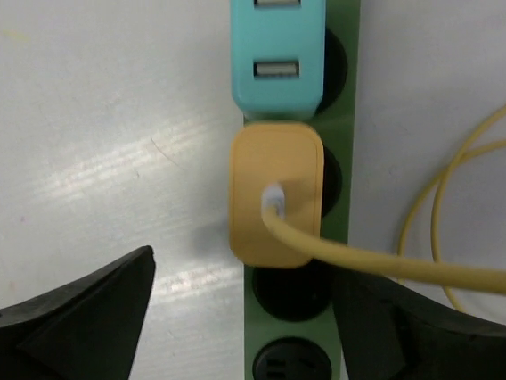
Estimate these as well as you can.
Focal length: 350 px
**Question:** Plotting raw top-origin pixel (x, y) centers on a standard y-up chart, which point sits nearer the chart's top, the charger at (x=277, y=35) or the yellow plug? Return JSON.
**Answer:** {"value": "the yellow plug"}

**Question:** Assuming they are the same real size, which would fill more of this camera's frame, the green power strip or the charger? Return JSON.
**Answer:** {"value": "the charger"}

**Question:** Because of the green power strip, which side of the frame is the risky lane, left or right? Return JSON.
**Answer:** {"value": "right"}

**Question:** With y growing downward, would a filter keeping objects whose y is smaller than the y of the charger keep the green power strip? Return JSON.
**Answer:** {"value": "no"}

